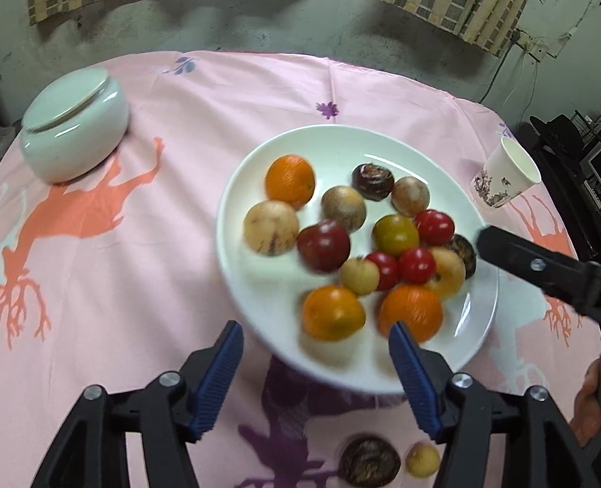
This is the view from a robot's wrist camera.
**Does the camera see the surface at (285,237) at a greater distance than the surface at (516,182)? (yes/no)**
No

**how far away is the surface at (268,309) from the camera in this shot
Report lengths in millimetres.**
~190 mm

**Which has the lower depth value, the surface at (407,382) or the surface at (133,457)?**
The surface at (407,382)

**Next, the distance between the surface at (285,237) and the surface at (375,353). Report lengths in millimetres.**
~109 mm

